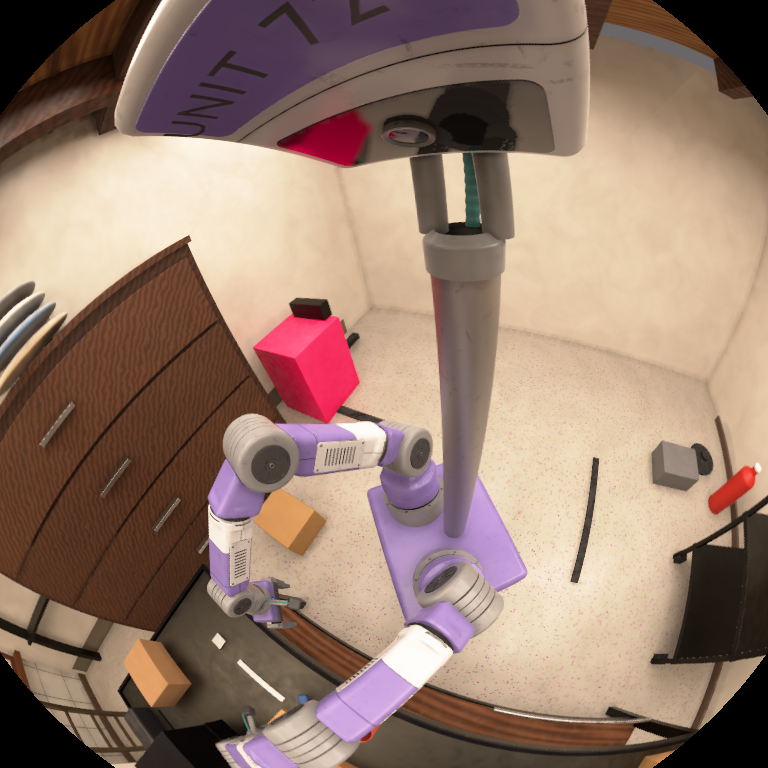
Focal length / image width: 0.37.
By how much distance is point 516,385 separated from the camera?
87.94 inches

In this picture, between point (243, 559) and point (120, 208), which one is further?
point (120, 208)

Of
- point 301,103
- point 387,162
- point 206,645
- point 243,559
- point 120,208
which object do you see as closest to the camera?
point 301,103

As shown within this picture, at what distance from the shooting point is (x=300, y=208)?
2.192 meters

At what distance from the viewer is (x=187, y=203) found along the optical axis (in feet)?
4.335

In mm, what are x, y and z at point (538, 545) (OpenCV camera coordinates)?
(919, 961, 1314)

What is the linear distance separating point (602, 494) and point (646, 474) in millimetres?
466

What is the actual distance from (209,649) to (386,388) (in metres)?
2.247

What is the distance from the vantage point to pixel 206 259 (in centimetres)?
161.7

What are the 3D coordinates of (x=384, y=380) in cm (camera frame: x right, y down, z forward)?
(0.5, -3.2, 257.6)

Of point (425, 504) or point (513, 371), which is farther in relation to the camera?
point (513, 371)

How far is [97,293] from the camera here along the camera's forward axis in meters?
0.994

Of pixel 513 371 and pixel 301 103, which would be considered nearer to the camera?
pixel 301 103

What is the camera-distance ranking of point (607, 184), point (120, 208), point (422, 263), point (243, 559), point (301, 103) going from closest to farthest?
point (301, 103), point (243, 559), point (120, 208), point (607, 184), point (422, 263)

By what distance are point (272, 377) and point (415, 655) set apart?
227.5cm

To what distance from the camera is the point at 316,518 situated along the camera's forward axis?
5.210ft

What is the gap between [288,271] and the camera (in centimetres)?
232.3

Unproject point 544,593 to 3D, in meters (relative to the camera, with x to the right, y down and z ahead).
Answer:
(0.902, 1.177, 1.096)

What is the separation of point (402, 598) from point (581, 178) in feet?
9.011

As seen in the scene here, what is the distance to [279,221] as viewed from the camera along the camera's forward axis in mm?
2055

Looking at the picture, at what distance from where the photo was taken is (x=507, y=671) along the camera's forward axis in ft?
2.690

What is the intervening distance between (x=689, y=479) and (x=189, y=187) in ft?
13.245

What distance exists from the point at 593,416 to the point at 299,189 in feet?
10.580
